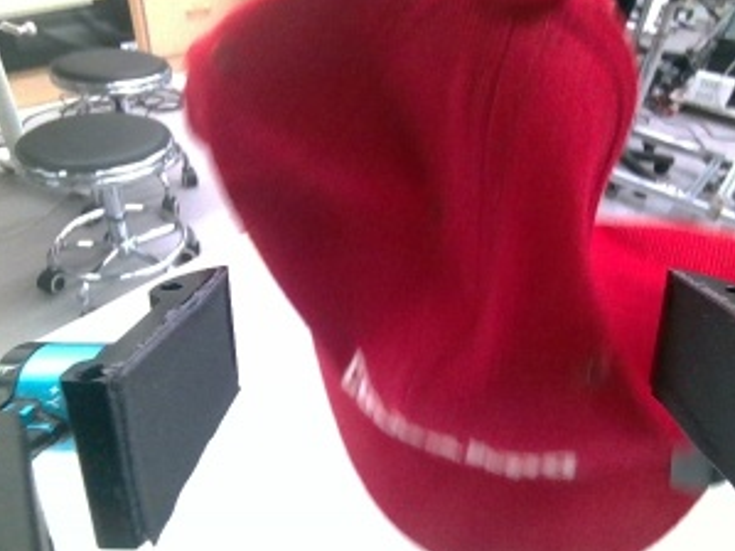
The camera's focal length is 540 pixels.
### how far past pixel (178, 382) is pixel (691, 50), depth-wise
In mm, please.
Depth-wise, pixel (691, 50) exceeds pixel (178, 382) by 2709 mm.

### Give the 3D distance separating pixel (210, 220) and pixel (217, 8). In mm, please.
The actual distance between pixel (210, 220) and pixel (217, 8) is close to 1523 mm.

### Ranking pixel (217, 8) and pixel (168, 352) by distance from the camera, which comes out farther?
Of pixel (217, 8) and pixel (168, 352), the one sitting further away is pixel (217, 8).

### For pixel (210, 220) and pixel (684, 367), which is farther from the camera?
In terms of distance to the camera, between pixel (210, 220) and pixel (684, 367) the larger belongs to pixel (210, 220).

### What's the distance to pixel (222, 397) from the camera position (mm)?
Pixel (222, 397) sits 97 mm from the camera.

